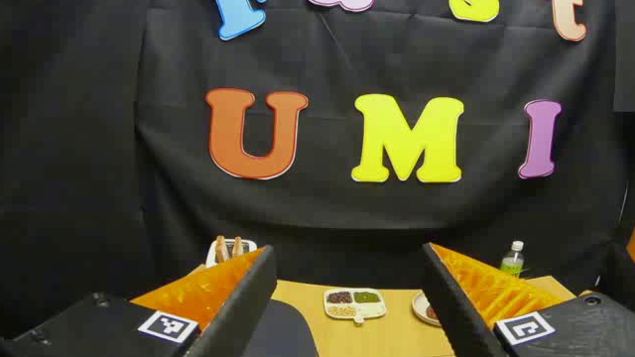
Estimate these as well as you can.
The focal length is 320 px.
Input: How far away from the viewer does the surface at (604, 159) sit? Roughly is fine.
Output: 28 in
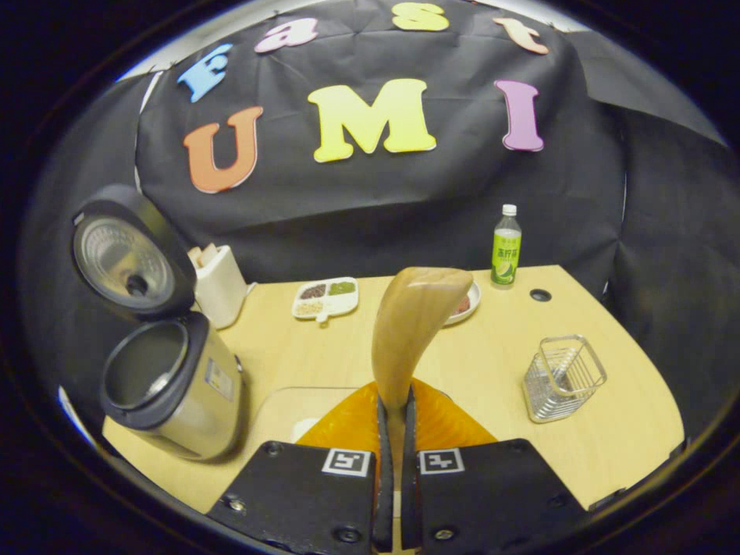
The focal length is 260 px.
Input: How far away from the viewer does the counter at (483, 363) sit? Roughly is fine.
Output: 14 in
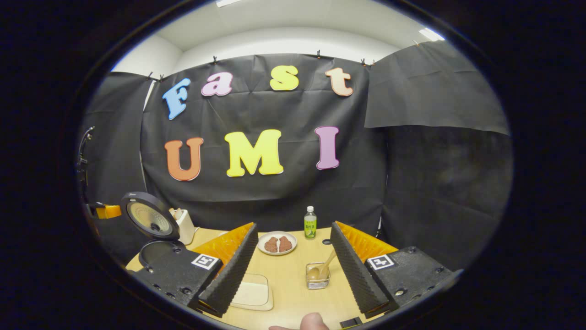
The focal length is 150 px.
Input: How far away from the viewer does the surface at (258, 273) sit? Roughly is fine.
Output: 17 in
